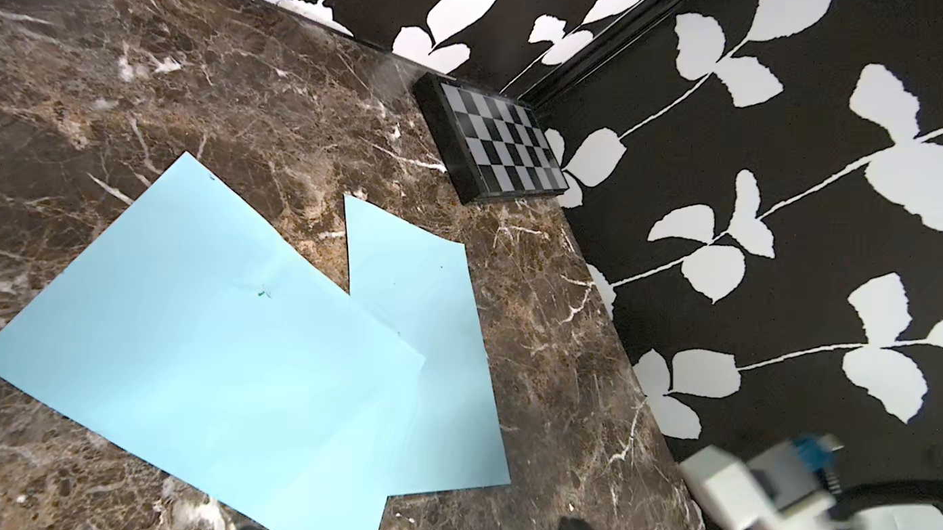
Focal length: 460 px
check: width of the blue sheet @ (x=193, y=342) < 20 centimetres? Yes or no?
yes

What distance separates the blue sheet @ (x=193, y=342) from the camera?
23.8 centimetres

